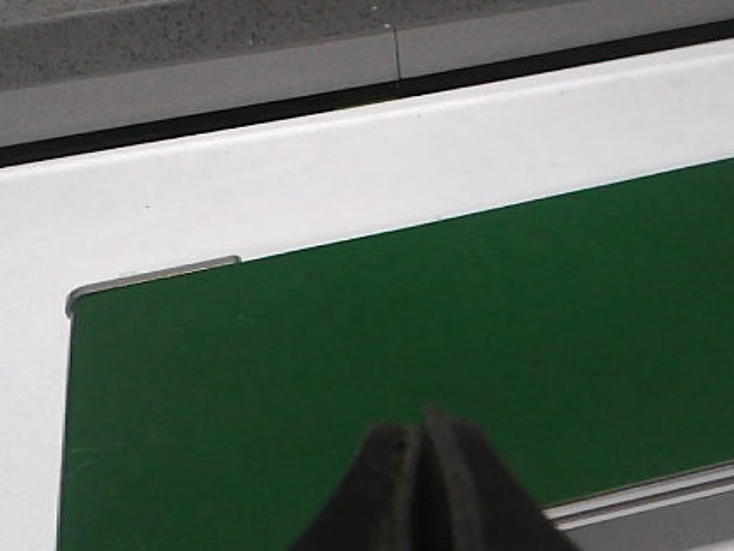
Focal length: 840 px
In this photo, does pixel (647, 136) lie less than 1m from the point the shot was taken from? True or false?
true
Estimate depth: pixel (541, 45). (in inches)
22in
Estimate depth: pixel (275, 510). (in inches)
12in
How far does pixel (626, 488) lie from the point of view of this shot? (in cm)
30cm
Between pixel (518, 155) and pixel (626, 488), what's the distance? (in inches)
10in
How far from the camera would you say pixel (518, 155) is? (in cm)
52cm
